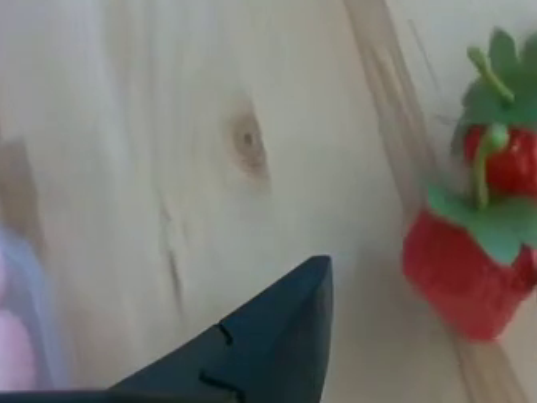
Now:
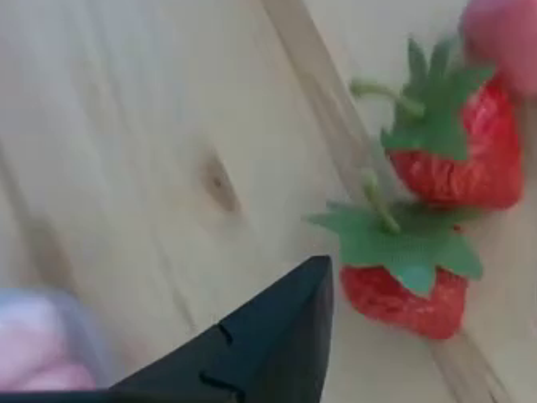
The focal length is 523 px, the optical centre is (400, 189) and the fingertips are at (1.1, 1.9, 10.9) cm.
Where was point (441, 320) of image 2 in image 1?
[482, 322]
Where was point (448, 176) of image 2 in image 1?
out of view
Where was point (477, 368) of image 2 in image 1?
[502, 380]
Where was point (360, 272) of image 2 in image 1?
[432, 241]
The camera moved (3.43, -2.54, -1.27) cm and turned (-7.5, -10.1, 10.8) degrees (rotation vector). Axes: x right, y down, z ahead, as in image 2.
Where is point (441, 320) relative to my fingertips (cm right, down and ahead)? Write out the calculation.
In image 1: (482, 322)
Lens distortion: small
Without the rotation = (482, 322) rotated by (7.5, 10.1, -10.8) degrees = (595, 229)
Shift in x = 595 − 441 = 154 px
Pixels from centre = 595 − 400 = 195 px
Depth = (focal length × move right − pixels from centre × move ahead) ÷ shift = (523 × 3.43 − 195 × (-1.27)) ÷ 154 = (1793.89 − (-247.65)) ÷ 154 = 2041.54 ÷ 154 = 13.3 cm
Right of the camera = (x − centre x) × depth ÷ focal length = (441 − 400) × 13.3 ÷ 523 = 1.0 cm
Down from the camera = (y − centre y) × depth ÷ focal length = (320 − 189) × 13.3 ÷ 523 = 3.3 cm
From the fingertips = (right, down, depth) − fingertips = (1.0, 3.3, 13.3) − (1.1, 1.9, 10.9) = (-0.1, 1.4, 2.4) cm
If I closed now, would that point be between the fingertips? no
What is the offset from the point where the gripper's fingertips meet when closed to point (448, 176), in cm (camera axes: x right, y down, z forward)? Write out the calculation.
In image 1: out of view, so can't triangulate
Estimated depth ≈ 11.7 cm
Right of the camera = (x − centre x) × depth ÷ focal length = (448 − 400) × 11.7 ÷ 523 = 1.1 cm
Down from the camera = (y − centre y) × depth ÷ focal length = (176 − 189) × 11.7 ÷ 523 = -0.3 cm
From the fingertips = (right, down, depth) − fingertips = (1.1, -0.3, 11.7) − (1.1, 1.9, 10.9) = (0.0, -2.2, 0.8) cm
If I closed now, would that point be between the fingertips? maybe
